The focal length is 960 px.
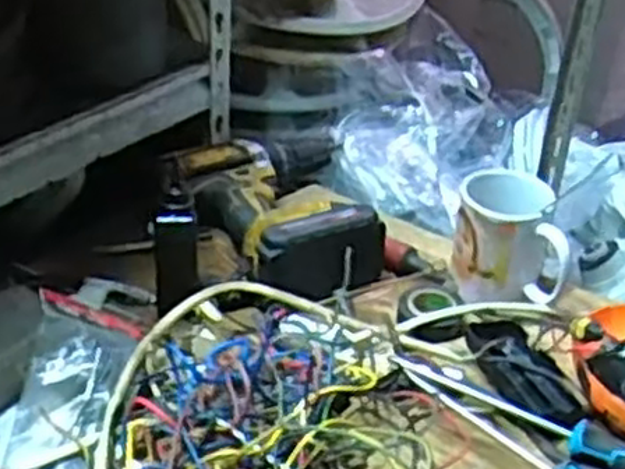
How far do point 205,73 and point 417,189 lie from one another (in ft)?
0.810

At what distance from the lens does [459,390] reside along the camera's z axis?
28.36 inches

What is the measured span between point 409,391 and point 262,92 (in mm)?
485

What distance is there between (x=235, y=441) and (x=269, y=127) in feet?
1.915

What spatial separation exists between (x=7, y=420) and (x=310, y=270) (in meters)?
0.255

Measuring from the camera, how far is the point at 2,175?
2.741 ft

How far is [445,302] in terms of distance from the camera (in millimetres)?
820

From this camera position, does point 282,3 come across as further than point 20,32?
Yes

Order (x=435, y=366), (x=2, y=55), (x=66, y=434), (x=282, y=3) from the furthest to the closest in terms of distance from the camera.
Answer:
(x=282, y=3) > (x=2, y=55) > (x=435, y=366) > (x=66, y=434)

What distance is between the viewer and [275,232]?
2.572 ft

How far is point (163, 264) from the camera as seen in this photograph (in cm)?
77.7

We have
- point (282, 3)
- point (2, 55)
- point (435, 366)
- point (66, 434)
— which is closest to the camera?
point (66, 434)

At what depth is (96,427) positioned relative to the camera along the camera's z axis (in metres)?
0.664

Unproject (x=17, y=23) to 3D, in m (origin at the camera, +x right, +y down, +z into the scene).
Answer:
(-0.250, -0.180, 0.846)

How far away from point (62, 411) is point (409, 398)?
24.8 centimetres

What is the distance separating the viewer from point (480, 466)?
68.4 centimetres

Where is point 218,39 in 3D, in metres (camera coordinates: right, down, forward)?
(-0.094, -0.196, 0.987)

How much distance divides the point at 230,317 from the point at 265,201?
0.136 meters

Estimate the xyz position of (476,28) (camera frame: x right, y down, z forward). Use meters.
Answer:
(0.269, -0.336, 1.571)

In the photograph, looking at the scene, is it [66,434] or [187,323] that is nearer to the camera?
[66,434]

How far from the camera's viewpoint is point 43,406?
0.675 metres

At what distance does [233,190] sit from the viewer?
34.54 inches
